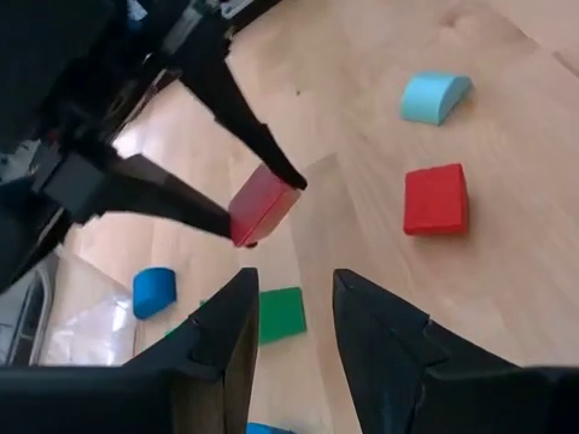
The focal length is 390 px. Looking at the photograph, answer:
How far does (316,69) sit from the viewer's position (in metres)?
0.362

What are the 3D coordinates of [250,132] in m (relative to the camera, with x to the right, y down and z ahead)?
(-0.017, -0.035, 0.163)

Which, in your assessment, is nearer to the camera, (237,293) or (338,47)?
(237,293)

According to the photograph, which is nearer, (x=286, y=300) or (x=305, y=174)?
(x=286, y=300)

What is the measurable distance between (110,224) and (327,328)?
11.79 inches

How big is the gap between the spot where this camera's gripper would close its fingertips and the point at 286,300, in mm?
139

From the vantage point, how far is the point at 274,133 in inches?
13.63

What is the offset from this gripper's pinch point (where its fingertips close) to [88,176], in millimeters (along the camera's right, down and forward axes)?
(-79, -35, 33)

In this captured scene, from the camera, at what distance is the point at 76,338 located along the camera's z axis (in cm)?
34.7

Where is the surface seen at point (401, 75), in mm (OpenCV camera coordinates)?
(83, -106, 299)

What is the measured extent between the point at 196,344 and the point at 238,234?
0.388ft

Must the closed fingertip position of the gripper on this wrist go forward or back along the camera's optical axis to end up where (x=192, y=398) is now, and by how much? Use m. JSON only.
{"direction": "back", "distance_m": 0.069}

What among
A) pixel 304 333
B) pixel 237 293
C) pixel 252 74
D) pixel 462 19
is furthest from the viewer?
pixel 252 74

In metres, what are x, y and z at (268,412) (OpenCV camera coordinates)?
(-0.012, 0.110, 0.216)

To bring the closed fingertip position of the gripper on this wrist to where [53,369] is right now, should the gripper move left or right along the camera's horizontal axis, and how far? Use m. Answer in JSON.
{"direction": "left", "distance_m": 0.024}

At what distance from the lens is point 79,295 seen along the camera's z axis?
38.1 centimetres

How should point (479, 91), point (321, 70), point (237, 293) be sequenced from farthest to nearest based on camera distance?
point (321, 70) → point (479, 91) → point (237, 293)

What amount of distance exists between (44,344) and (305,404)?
0.993 feet

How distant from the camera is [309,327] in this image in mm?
230

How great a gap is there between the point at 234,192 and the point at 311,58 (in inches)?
5.97

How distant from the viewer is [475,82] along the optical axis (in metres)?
0.259

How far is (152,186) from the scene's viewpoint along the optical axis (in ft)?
0.525

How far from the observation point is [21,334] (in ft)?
1.199

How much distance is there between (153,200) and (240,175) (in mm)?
182

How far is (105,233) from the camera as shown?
415 mm

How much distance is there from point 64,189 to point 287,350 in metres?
0.150

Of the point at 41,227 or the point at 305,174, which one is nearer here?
the point at 41,227
